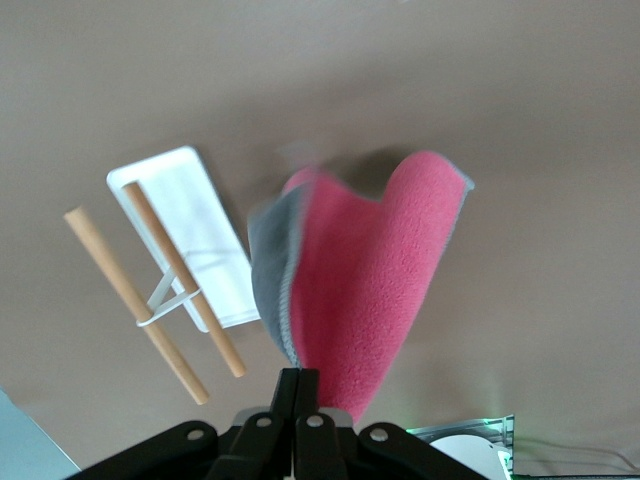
What depth does the camera see the point at (303, 17) at?
(1) 5 inches (2) 3 inches (3) 8 inches (4) 14 inches
(4) 14 inches
Depth of the point at (46, 393) from the viewer?
(1) 49 inches (2) 11 inches (3) 24 inches (4) 6 inches
(3) 24 inches
Quick one: depth of the point at (213, 157)?
(1) 17 inches (2) 35 inches
(1) 17 inches
